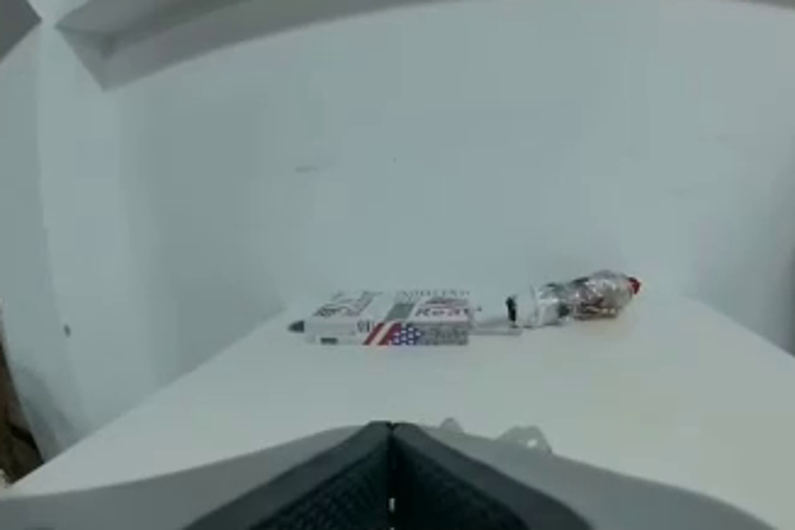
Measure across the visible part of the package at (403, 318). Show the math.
Real size: about 27.0 cm
Edge pixels: (302, 318), (472, 318)
Size in pixels = 472 - 302 = 170 px
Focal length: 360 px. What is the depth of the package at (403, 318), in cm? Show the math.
Depth = focal length * real size / size in pixels = 360 * 27.0 / 170 = 57.2 cm
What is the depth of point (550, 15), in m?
0.56
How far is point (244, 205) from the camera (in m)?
0.75
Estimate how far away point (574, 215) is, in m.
0.61
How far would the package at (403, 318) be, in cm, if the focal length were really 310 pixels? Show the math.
Depth = focal length * real size / size in pixels = 310 * 27.0 / 170 = 49.2 cm
